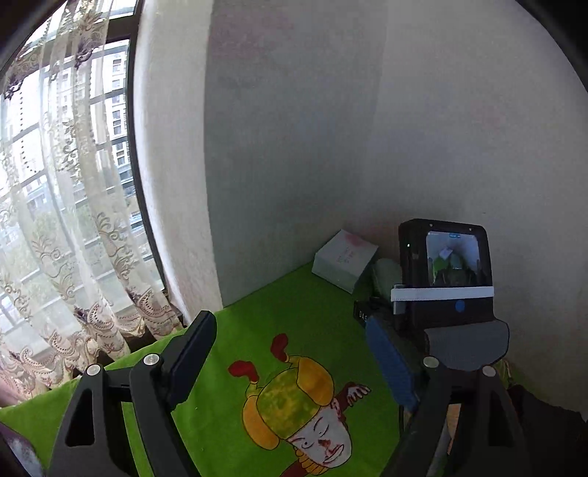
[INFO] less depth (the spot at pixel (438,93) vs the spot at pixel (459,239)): spot at pixel (459,239)
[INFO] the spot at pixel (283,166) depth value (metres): 0.200
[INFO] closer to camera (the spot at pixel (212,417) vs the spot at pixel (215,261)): spot at pixel (212,417)
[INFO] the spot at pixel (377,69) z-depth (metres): 0.201
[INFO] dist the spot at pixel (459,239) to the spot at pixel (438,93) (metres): 0.200
